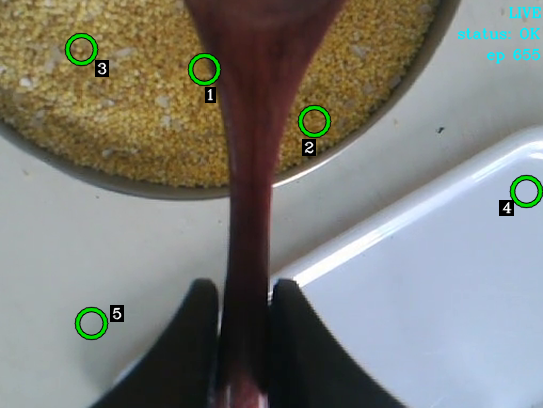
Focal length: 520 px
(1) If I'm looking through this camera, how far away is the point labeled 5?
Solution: The depth is 247 mm.
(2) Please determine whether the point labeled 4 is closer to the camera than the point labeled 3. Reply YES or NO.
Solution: NO.
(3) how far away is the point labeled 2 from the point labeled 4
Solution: Roughly 148 mm in a straight line.
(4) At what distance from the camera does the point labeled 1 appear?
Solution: I'd estimate 157 mm.
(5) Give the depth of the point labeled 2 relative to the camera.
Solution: 162 mm or so.
